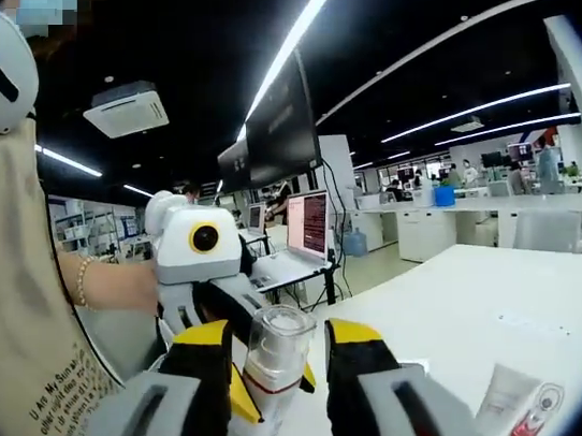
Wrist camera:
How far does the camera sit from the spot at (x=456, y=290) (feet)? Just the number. 1.8
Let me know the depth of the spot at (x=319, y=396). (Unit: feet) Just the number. 1.0
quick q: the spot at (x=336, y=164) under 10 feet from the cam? Nope.
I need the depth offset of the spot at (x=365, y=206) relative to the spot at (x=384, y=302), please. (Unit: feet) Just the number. 10.3
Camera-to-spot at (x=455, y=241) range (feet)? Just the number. 7.5
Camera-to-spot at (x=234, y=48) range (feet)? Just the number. 5.8
